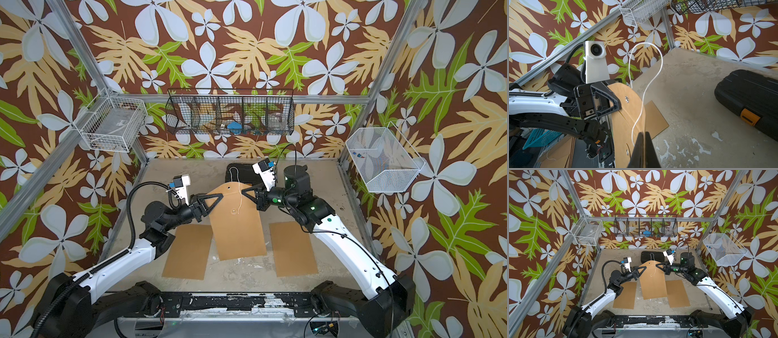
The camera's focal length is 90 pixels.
Q1. Tell me which way, left or right, the TCP should go for the orange latch near (749, 116).
A1. right

Q2. Given the gripper's current pointing direction, how far ahead of the fingertips is the orange latch near (749, 116) (cm)?
A2. approx. 15.3 centimetres

